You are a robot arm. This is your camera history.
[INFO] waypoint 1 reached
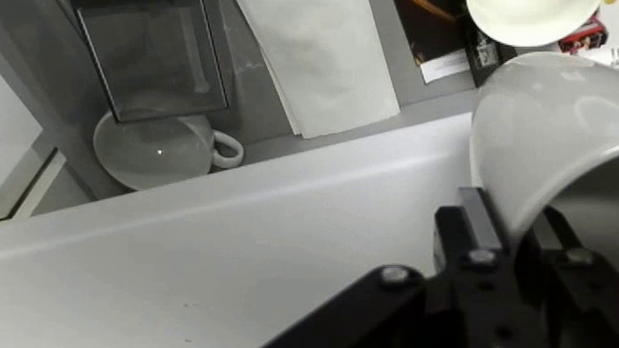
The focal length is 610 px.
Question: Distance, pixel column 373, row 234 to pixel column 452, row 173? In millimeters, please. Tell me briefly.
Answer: About 66 mm apart.

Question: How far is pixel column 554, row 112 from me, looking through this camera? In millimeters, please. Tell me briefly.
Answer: Looks like 164 mm.

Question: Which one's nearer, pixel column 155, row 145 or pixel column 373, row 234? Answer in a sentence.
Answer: The nearer one is pixel column 373, row 234.

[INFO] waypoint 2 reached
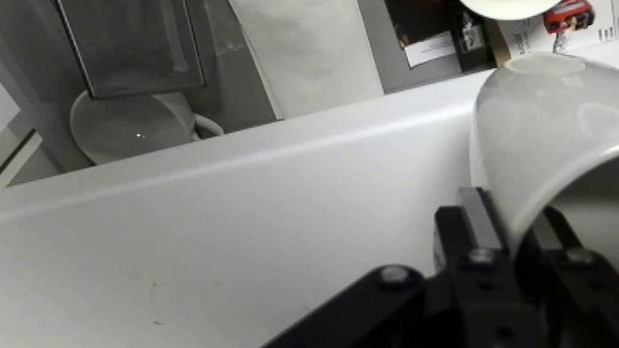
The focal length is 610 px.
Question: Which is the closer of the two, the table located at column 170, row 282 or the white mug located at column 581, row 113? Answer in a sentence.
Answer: It's the white mug.

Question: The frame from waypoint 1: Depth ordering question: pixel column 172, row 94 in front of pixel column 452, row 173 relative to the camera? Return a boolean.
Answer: False

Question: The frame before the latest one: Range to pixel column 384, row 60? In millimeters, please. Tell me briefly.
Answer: Somewhere near 508 mm.

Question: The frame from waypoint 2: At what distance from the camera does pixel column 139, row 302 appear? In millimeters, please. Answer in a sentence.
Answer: Pixel column 139, row 302 sits about 434 mm away.

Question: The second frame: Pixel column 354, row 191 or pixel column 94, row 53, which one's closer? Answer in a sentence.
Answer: The closer one is pixel column 354, row 191.

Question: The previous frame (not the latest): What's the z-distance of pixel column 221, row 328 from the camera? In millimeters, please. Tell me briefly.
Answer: 448 mm from the camera.

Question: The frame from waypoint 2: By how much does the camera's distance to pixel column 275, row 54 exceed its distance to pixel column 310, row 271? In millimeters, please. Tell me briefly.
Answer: Something like 106 mm.

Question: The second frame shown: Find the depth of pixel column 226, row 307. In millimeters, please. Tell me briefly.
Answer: Roughly 430 mm from the viewpoint.

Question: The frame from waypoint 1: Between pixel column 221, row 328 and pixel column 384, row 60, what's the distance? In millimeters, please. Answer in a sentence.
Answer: I'd say 248 mm.

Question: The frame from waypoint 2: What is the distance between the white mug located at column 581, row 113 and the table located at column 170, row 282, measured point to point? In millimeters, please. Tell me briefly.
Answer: 321 mm or so.

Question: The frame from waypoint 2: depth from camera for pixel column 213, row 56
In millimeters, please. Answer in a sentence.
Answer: The depth is 524 mm.

